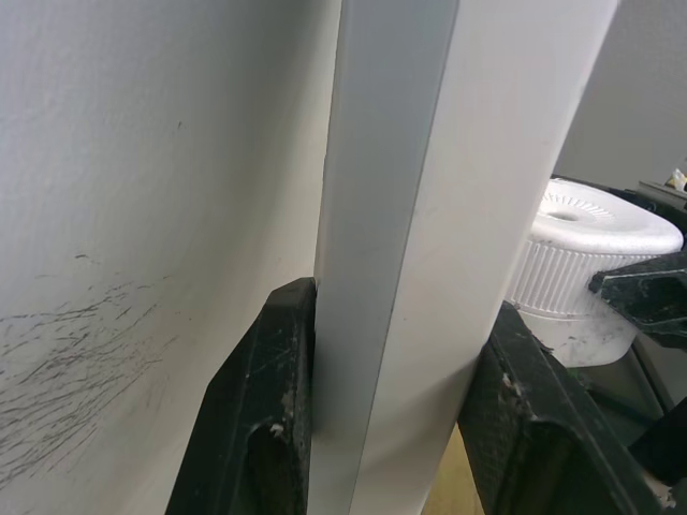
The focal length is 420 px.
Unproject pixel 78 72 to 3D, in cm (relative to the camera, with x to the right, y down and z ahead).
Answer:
(-4.9, -3.5, 7.9)

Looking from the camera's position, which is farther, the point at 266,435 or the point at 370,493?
the point at 370,493

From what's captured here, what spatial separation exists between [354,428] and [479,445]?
2.1 cm

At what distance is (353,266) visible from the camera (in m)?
0.06

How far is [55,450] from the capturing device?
100mm

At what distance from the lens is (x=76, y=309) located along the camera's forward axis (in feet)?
0.31

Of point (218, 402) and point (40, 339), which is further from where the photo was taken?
point (40, 339)

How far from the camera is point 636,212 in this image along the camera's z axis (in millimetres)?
143

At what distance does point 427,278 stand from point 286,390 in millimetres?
26

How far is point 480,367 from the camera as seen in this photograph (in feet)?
0.23

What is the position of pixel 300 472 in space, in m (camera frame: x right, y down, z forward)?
(-0.006, 0.032, 0.062)

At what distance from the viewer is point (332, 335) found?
6.8 centimetres

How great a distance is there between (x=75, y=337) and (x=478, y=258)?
0.295ft

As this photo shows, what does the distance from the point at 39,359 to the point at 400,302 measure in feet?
0.26

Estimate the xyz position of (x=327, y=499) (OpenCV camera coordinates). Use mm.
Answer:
(-3, 50, 86)

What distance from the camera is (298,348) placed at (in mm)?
67

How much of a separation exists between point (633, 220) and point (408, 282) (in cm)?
11.3

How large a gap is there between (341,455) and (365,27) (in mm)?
71

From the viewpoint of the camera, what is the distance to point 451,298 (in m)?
0.06

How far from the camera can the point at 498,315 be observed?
2.89 inches
